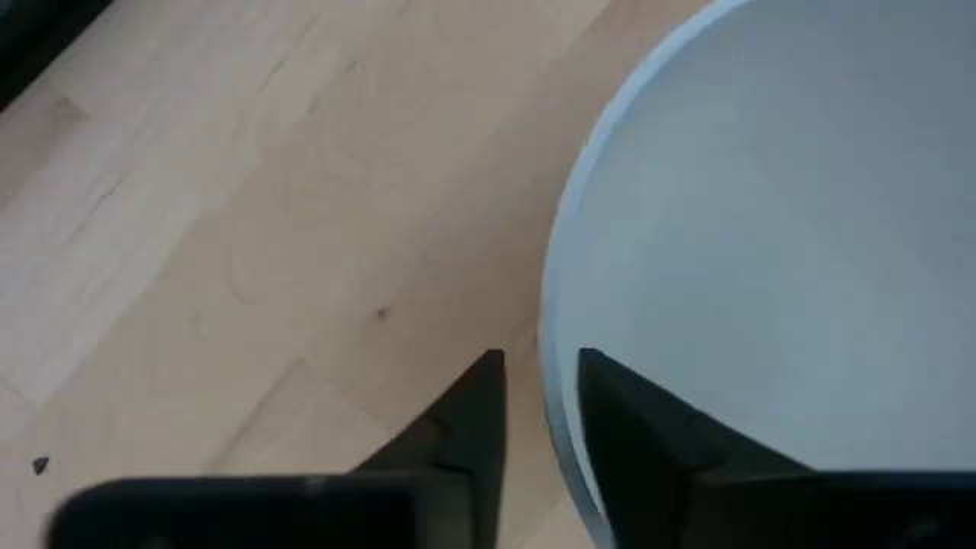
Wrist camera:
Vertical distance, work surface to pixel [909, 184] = 3 cm.
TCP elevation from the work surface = 4 cm.
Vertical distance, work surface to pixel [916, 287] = 3 cm.
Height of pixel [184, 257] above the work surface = 0 cm.
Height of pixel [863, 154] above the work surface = 3 cm.
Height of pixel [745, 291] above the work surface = 2 cm.
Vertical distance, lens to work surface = 15 cm.
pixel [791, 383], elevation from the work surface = 2 cm.
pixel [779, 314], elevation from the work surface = 2 cm.
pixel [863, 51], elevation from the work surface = 4 cm.
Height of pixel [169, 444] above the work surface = 0 cm.
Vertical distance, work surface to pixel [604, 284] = 3 cm.
